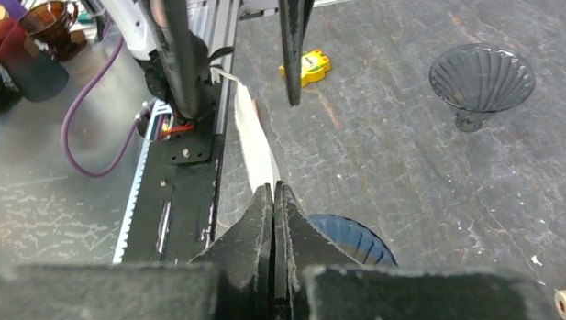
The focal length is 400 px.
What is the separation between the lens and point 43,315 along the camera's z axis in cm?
3.1

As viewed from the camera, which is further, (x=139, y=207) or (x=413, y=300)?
(x=139, y=207)

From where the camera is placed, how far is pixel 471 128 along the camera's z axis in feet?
1.66

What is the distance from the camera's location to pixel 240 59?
683 mm

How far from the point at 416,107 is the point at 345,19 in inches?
9.19

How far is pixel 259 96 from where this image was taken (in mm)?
620

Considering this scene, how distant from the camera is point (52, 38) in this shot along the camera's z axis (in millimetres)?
747

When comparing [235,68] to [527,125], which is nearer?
[527,125]

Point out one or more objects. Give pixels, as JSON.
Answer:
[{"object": "smoky grey ribbed glass dripper", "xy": [481, 82]}]

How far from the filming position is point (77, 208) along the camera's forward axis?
566 mm

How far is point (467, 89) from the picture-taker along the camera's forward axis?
0.49 m

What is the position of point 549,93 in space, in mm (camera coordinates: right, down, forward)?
(348, -87, 514)

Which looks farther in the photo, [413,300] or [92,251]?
[92,251]

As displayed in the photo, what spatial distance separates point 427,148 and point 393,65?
159 mm

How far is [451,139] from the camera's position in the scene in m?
0.51

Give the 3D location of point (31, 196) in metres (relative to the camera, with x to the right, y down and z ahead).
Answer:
(-0.383, 0.056, 0.598)

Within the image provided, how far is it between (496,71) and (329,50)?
0.857 ft
